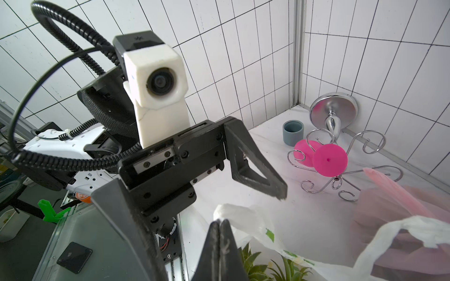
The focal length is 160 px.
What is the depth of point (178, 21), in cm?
49.9
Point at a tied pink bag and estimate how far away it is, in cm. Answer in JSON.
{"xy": [401, 201], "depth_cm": 26.3}
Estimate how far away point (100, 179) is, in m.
0.388
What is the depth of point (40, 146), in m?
0.300
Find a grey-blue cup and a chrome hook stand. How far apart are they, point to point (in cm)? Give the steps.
Grey-blue cup: pixel (293, 132), depth: about 60.0 cm
Chrome hook stand: pixel (328, 122), depth: about 56.4 cm
Difference across the image: about 11.4 cm
Depth difference = 60.0 - 56.4 = 3.6 cm
Total distance = sqrt(difference across the image^2 + depth difference^2) = sqrt(11.4^2 + 3.6^2) = 12.0 cm
